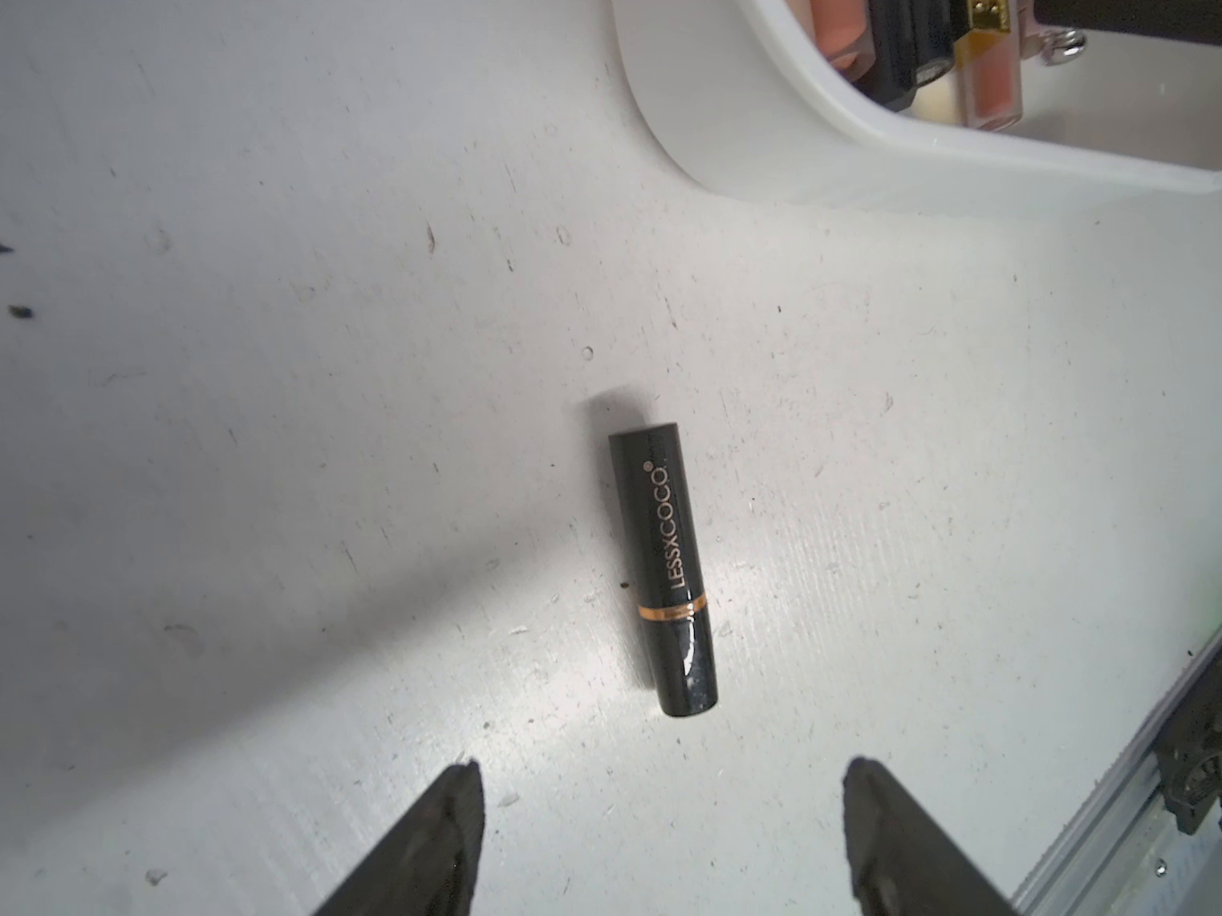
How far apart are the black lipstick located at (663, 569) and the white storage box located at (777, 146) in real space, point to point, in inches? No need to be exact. 4 in.
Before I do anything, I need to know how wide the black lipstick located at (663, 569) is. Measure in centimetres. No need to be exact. 2 cm.
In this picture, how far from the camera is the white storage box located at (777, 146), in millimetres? 128 mm.
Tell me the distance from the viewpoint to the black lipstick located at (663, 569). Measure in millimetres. 150 mm.
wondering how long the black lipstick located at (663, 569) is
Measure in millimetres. 79 mm.
